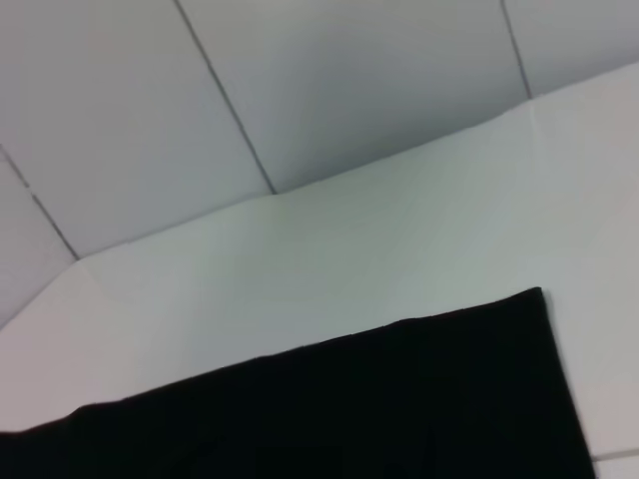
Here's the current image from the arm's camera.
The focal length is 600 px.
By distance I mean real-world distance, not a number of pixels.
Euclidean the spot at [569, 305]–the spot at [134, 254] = 69.8cm.
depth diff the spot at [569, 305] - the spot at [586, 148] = -18.5cm.
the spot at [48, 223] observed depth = 98.6cm.
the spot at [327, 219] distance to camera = 71.5cm.
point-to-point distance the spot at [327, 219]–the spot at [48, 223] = 52.5cm.
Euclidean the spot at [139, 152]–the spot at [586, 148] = 60.3cm.
